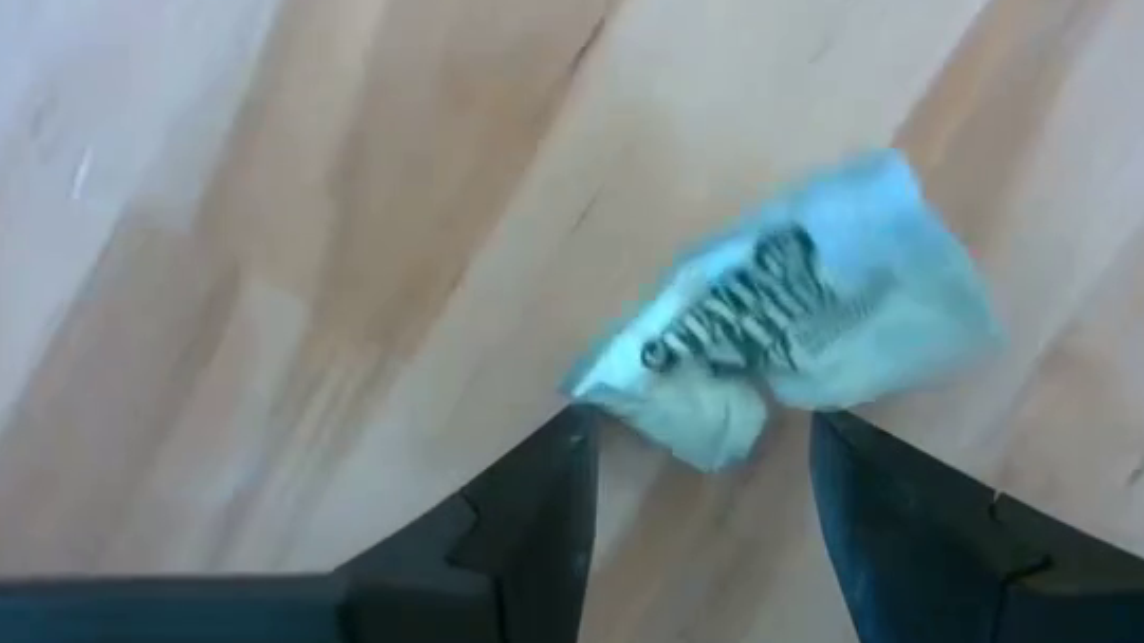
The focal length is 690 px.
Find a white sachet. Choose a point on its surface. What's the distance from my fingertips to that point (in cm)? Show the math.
Where the fingertips would meet: at (708, 435), depth ≈ 11.0 cm
White sachet: at (823, 305), depth ≈ 10.5 cm
Ahead = object depth - fingertip depth = 10.5 - 11.0 = -0.5 cm
Right of the fingertips ≈ 1.7 cm
Down from the fingertips ≈ -2.1 cm
Straight-line distance = sqrt(ahead^2 + right^2 + down^2) = sqrt((-0.5)^2 + 1.7^2 + (-2.1)^2) = 2.7 cm
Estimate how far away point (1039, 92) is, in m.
0.110
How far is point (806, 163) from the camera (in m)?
0.107
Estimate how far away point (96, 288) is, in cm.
9.7
